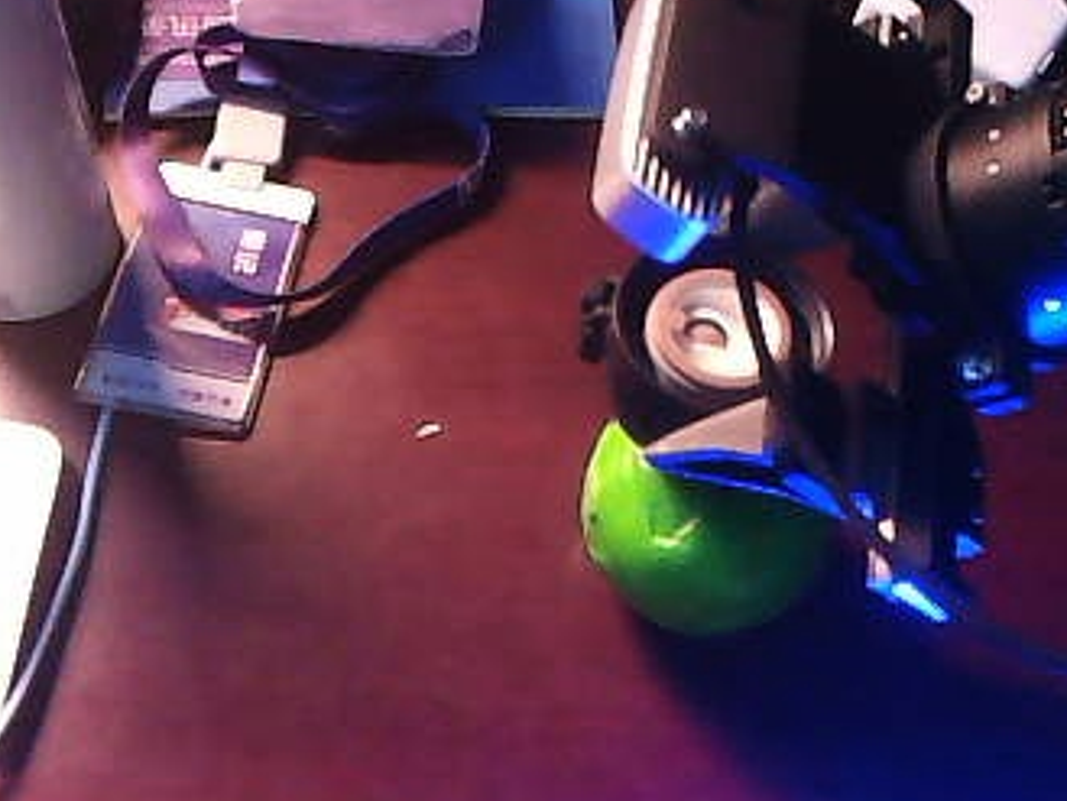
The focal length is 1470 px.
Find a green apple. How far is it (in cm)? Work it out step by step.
Pixel: (708, 559)
Endpoints: (582, 499), (798, 595)
Apparent span = √((798 − 582)² + (595 − 499)²) = 236 px
Real span ≈ 7.2 cm
Depth = focal length × real span / apparent span = 1470 × 7.2 / 236 = 44.8 cm
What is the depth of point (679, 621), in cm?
45.6
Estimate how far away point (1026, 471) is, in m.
0.535
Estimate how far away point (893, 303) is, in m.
0.348
